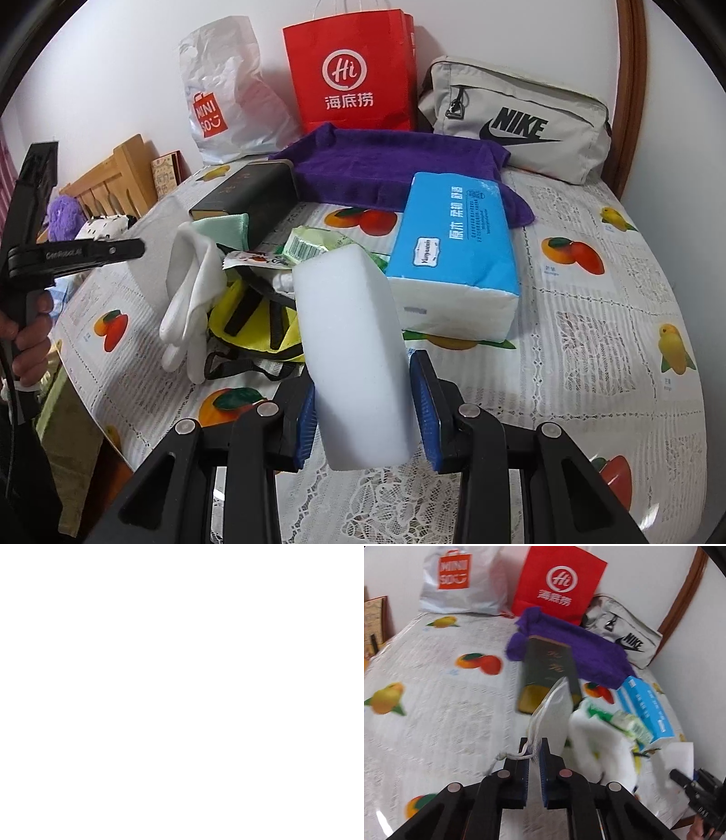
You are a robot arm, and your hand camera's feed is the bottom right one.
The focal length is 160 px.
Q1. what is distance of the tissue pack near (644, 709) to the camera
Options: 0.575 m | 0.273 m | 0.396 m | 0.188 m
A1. 0.273 m

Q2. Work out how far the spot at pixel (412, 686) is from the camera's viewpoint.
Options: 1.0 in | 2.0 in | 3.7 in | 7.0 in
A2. 7.0 in

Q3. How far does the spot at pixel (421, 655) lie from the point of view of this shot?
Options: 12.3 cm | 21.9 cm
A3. 21.9 cm

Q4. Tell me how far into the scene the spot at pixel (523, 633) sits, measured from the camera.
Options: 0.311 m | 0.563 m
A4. 0.311 m

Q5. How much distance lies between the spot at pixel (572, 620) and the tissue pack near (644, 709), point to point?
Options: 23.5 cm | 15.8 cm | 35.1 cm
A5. 35.1 cm

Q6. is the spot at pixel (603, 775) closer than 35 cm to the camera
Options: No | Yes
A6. Yes

